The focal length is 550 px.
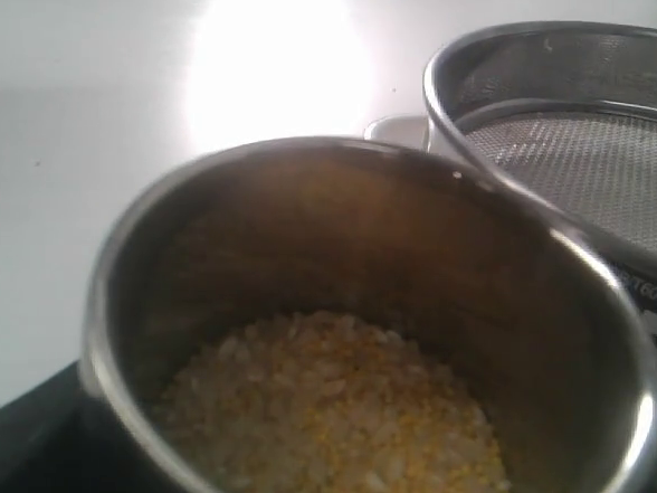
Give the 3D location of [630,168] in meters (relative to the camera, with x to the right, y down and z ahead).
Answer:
(0.153, -0.040, 0.279)

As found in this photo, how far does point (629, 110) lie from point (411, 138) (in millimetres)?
118

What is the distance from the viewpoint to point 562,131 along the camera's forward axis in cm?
29.6

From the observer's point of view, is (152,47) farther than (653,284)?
Yes

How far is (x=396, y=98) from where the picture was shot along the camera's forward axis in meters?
0.34

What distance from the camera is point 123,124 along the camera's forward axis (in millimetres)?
284

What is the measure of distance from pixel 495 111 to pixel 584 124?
5.8 cm

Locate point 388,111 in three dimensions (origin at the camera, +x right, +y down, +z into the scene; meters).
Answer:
(0.035, -0.080, 0.321)

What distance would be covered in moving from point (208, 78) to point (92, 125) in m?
0.08

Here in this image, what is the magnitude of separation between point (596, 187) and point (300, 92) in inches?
6.84

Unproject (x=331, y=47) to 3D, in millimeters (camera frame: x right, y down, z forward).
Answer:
(2, -146, 398)

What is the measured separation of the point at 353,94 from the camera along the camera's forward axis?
0.34m

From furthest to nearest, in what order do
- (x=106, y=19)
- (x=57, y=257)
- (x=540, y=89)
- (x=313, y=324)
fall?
(x=106, y=19)
(x=540, y=89)
(x=57, y=257)
(x=313, y=324)

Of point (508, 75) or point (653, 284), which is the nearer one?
point (653, 284)

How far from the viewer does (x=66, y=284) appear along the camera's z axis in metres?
0.19

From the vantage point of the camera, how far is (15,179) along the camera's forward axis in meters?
0.24

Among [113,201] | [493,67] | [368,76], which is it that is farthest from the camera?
[368,76]

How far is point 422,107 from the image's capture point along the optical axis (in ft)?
1.08

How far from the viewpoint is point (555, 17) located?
51.0cm

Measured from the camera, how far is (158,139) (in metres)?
0.28

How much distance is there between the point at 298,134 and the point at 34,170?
12.6cm

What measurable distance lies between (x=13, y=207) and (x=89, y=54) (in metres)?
0.17

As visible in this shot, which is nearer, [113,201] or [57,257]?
[57,257]
